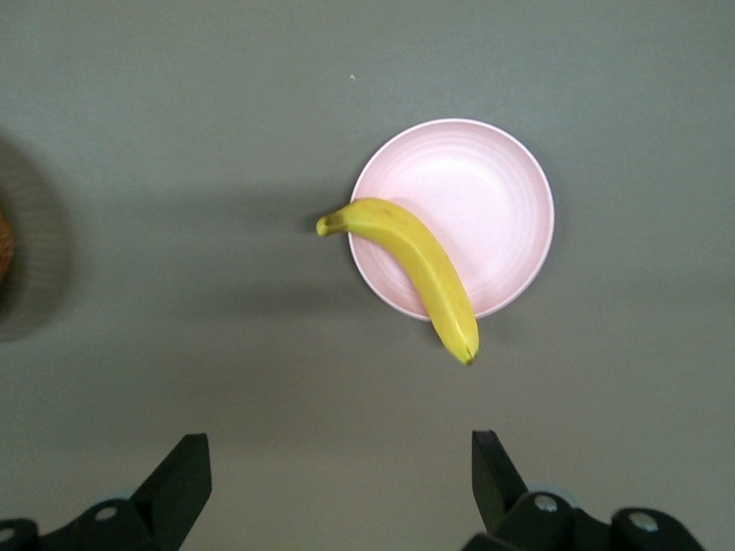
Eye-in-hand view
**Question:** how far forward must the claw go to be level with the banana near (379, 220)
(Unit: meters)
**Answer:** about 0.258 metres

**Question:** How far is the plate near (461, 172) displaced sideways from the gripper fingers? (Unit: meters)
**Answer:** 0.100 metres right

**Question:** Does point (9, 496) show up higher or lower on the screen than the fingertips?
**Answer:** lower

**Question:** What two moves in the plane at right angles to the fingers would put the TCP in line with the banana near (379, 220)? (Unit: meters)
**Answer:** 0.022 metres right, 0.082 metres up

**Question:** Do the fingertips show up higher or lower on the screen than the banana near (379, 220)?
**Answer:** lower

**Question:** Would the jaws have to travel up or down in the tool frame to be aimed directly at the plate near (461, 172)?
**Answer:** up

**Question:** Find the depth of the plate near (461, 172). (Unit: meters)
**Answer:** about 0.426 metres

